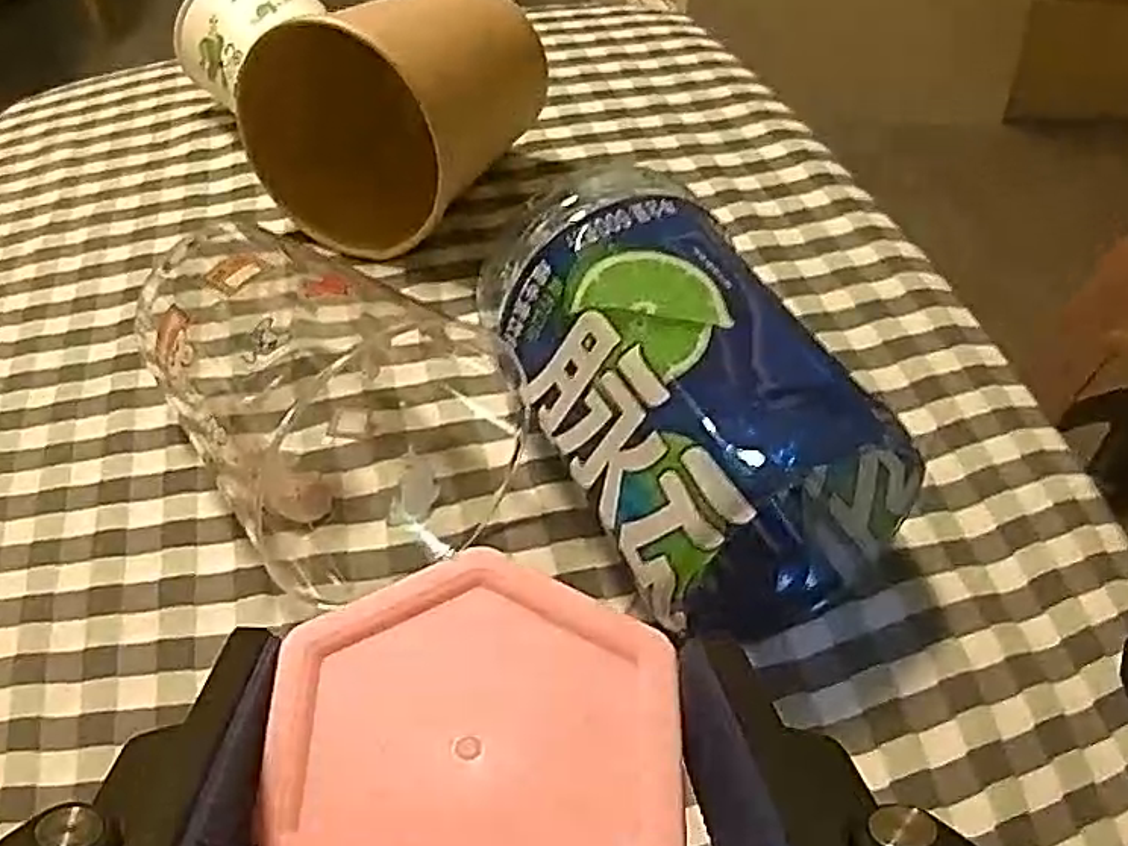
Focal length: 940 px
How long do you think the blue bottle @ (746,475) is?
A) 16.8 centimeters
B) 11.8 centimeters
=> B) 11.8 centimeters
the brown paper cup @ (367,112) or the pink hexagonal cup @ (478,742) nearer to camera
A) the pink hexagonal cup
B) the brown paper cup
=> A) the pink hexagonal cup
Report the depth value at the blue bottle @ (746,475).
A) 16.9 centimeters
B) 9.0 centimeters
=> A) 16.9 centimeters
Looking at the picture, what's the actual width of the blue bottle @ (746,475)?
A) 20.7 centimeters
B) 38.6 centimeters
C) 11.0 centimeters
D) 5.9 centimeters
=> D) 5.9 centimeters
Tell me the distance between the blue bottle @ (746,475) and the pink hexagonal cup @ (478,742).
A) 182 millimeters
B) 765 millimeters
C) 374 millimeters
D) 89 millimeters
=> D) 89 millimeters
